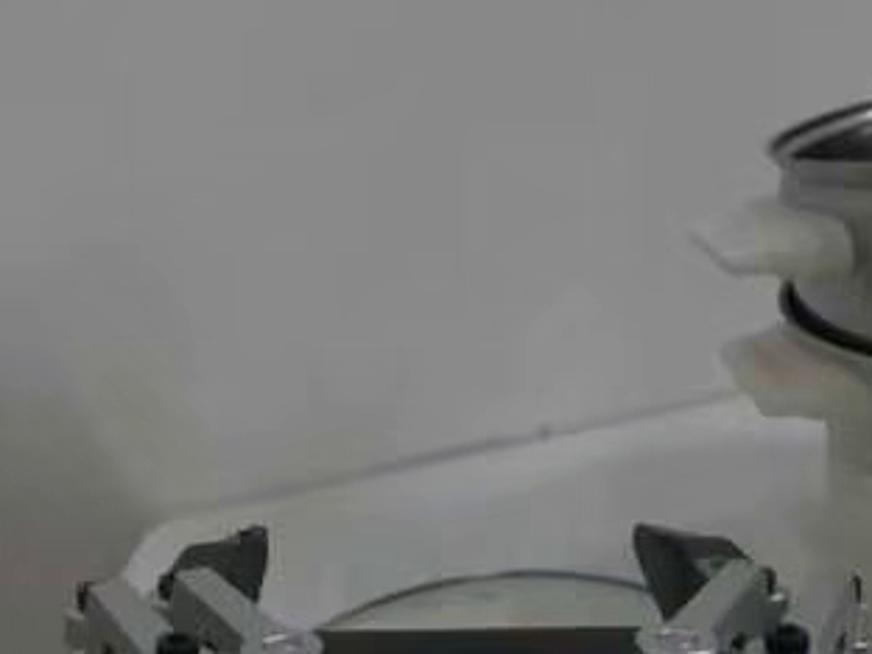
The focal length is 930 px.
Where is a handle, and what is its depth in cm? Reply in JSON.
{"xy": [783, 241], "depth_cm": 35.3}
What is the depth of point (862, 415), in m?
0.348
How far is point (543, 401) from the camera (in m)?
0.726
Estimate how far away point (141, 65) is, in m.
0.668
